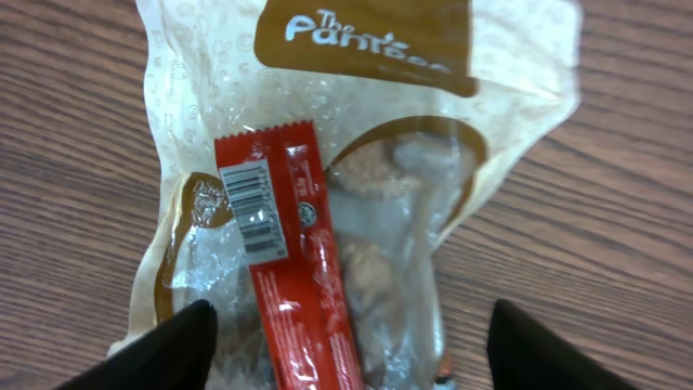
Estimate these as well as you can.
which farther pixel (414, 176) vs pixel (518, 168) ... pixel (518, 168)
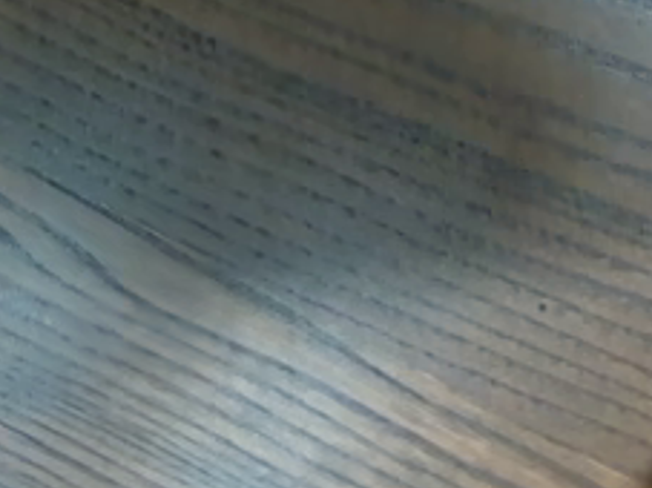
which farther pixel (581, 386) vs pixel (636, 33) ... pixel (581, 386)
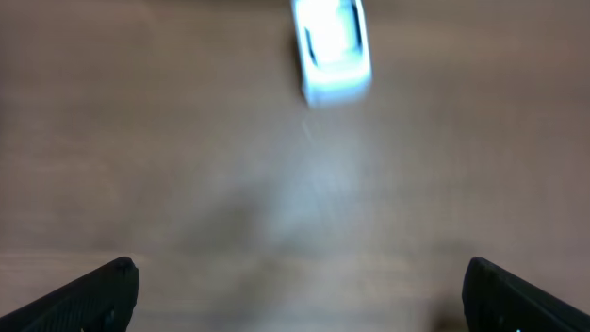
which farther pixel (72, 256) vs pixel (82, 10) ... pixel (82, 10)
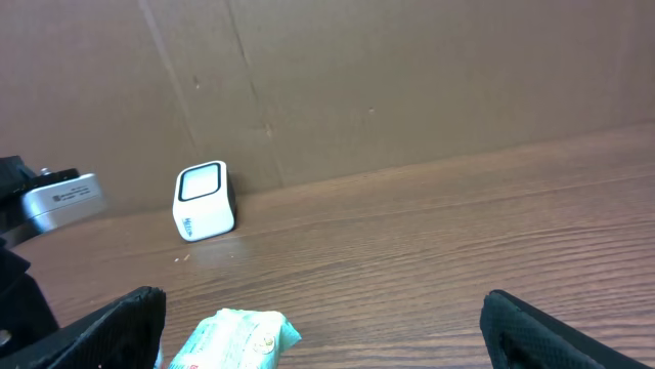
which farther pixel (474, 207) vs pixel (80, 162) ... pixel (80, 162)
